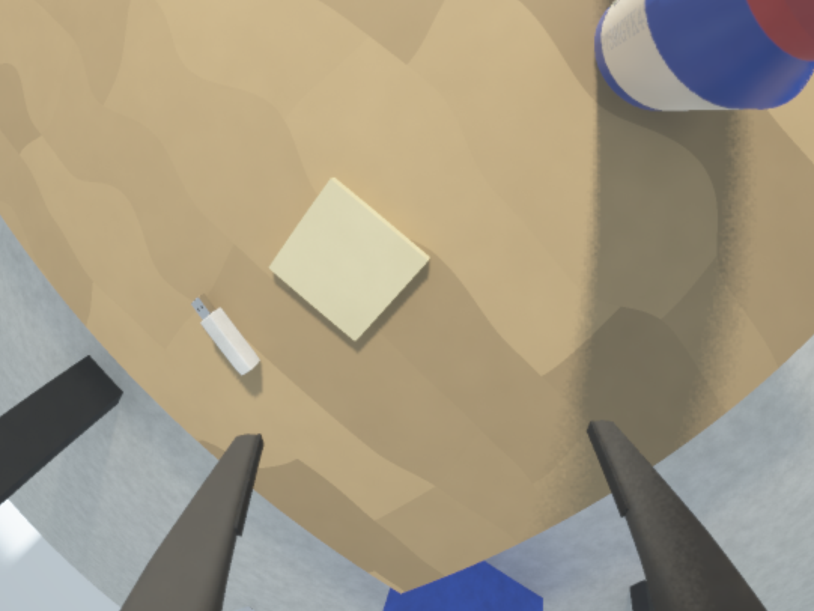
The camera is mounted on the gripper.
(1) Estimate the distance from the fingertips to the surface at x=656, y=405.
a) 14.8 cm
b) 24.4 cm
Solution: a
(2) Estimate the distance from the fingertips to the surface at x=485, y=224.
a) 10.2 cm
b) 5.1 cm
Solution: a
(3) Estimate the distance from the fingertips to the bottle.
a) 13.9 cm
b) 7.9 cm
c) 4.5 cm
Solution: a
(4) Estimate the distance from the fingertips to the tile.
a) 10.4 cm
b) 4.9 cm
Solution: a
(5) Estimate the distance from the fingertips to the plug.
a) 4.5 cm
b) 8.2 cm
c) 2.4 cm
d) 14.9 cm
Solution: d
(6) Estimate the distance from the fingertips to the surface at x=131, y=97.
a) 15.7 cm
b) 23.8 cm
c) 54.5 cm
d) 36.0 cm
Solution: b
